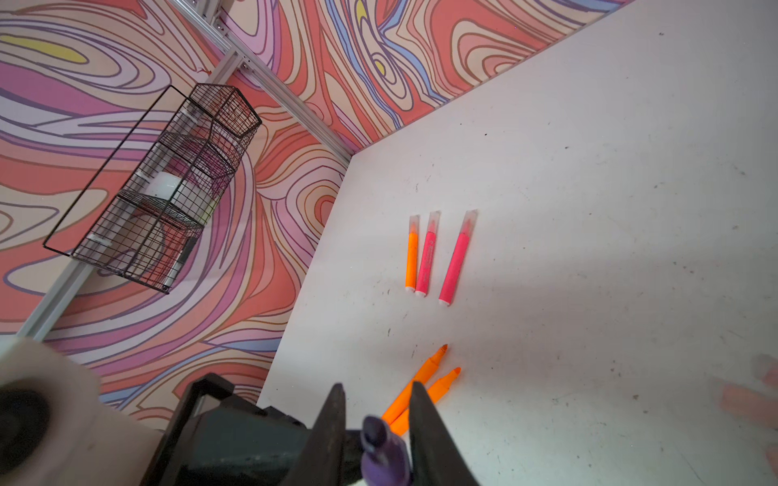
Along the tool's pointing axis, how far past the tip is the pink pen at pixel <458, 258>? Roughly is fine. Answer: 268 millimetres
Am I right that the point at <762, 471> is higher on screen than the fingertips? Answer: No
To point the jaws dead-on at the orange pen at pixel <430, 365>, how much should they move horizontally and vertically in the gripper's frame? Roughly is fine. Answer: Right 65 millimetres; down 185 millimetres
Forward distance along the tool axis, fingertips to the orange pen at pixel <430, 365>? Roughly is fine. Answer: 172 millimetres
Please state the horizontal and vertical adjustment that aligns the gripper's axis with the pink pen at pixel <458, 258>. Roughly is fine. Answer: Right 112 millimetres; down 100 millimetres
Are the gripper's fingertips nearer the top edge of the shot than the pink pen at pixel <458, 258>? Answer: No
